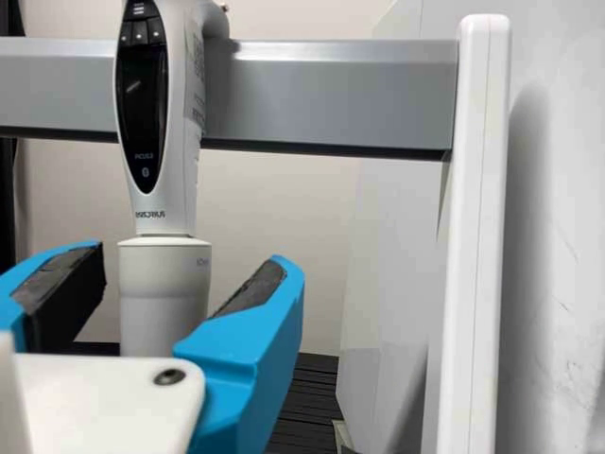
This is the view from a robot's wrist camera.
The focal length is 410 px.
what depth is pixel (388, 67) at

18.3 centimetres.

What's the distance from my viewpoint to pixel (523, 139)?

19.7 centimetres.

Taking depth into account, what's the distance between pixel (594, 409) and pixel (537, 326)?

3.8 centimetres.

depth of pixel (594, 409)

15.0 centimetres.

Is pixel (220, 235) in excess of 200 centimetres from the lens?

Nope.

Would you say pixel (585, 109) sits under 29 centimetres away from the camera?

Yep.

